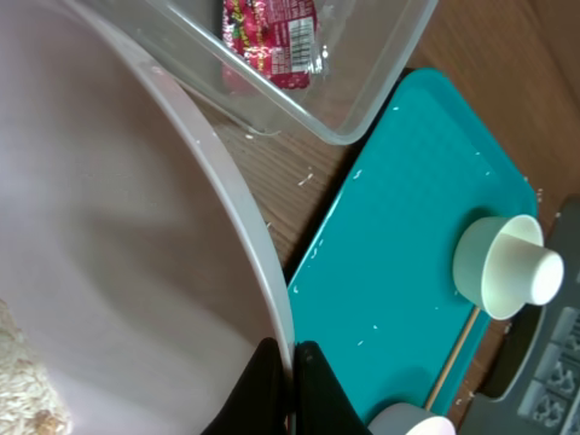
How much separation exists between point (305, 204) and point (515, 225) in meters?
0.249

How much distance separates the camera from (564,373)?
0.484m

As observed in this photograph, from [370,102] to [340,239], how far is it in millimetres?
158

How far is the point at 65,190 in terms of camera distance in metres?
0.122

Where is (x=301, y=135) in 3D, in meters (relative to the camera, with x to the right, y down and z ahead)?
(0.009, -0.066, 0.321)

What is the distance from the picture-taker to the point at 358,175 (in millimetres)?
355

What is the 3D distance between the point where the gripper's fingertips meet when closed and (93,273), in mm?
76

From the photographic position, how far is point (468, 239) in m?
0.437

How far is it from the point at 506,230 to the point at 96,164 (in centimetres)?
42.3

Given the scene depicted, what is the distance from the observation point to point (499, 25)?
1.405ft

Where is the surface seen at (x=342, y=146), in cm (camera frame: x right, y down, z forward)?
(4.6, -6.2, 34.4)

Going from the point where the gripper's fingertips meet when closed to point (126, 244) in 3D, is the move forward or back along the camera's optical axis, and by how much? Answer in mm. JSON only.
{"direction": "forward", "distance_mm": 28}

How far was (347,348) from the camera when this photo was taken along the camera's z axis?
0.384 meters

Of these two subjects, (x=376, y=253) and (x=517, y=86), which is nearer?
(x=376, y=253)

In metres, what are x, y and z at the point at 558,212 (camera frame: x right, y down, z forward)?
(0.392, -0.008, 0.568)

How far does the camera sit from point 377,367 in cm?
41.2

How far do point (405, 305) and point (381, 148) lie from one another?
0.172 meters

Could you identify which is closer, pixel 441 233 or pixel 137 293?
pixel 137 293

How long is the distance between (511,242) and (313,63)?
299mm

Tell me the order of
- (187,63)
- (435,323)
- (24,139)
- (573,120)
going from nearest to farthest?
(24,139), (187,63), (435,323), (573,120)

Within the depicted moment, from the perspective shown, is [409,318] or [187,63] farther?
[409,318]

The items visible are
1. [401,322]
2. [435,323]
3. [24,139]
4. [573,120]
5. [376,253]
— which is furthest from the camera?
[573,120]

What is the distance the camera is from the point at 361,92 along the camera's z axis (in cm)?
23.3

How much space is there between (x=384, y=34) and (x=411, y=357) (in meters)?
0.343

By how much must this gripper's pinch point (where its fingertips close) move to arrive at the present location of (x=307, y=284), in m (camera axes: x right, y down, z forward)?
(0.017, 0.025, 0.250)

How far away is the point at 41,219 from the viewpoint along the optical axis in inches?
5.10

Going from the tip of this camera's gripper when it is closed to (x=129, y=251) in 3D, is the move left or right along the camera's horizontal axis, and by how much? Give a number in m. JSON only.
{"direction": "left", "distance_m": 0.049}
